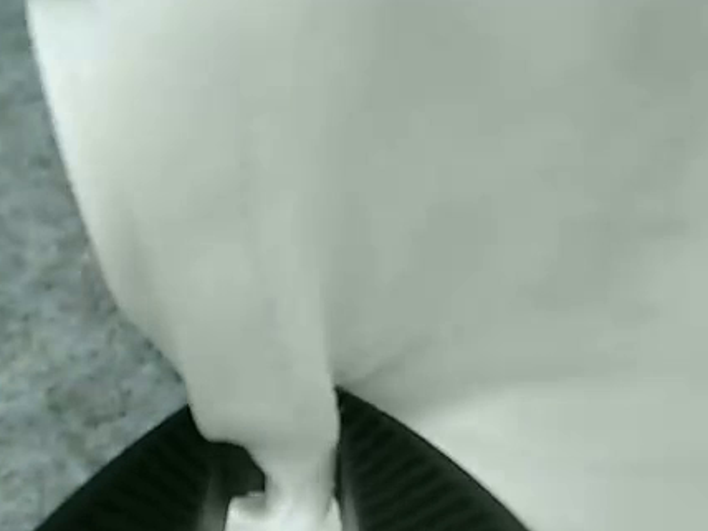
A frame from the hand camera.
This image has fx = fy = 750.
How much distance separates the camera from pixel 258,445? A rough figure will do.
The distance between the camera and pixel 258,445 comes out to 12 cm.

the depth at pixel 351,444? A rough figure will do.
Seen from the camera, pixel 351,444 lies at a depth of 11 cm.

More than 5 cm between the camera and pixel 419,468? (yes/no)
Yes.

